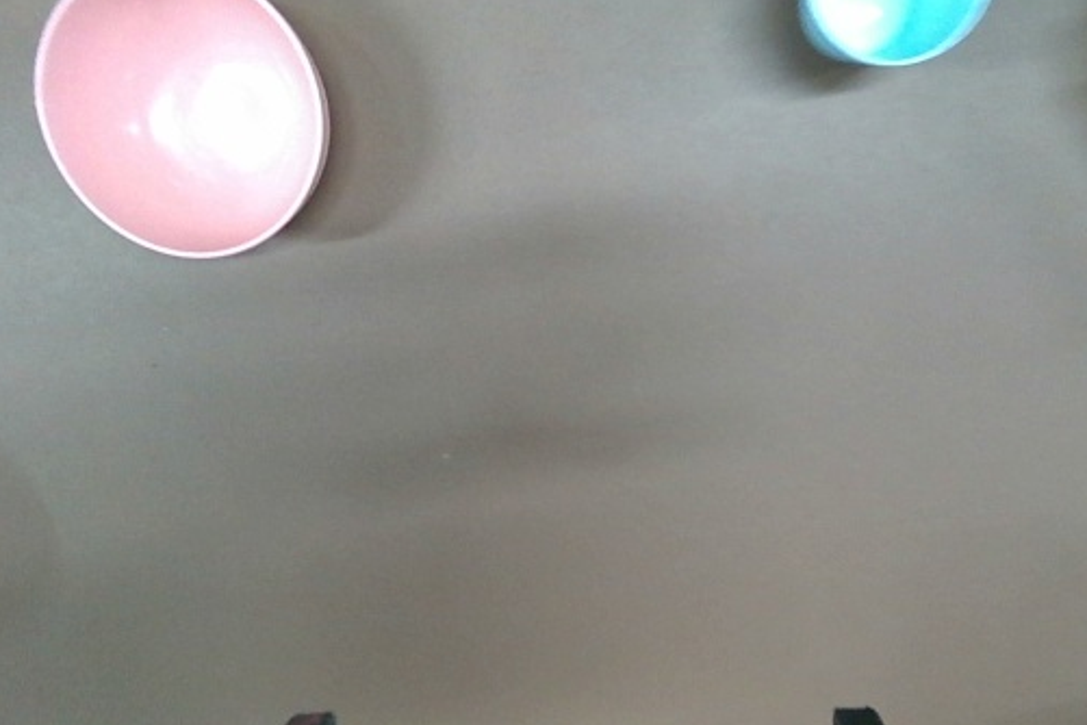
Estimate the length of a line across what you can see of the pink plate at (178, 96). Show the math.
Actual size: about 13.4 cm
Edge pixels: (84, 201), (274, 11)
Size in the image = sqrt((274 - 84)^2 + (201 - 11)^2) = 269 px
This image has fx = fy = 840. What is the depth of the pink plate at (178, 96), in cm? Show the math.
Depth = focal length * actual size / size in the image = 840 * 13.4 / 269 = 41.8 cm
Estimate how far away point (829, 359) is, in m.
0.477
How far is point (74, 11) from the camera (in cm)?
38.9
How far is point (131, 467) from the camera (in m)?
0.504
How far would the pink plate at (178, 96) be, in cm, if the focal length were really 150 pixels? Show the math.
Depth = focal length * actual size / size in the image = 150 * 13.4 / 269 = 7.5 cm
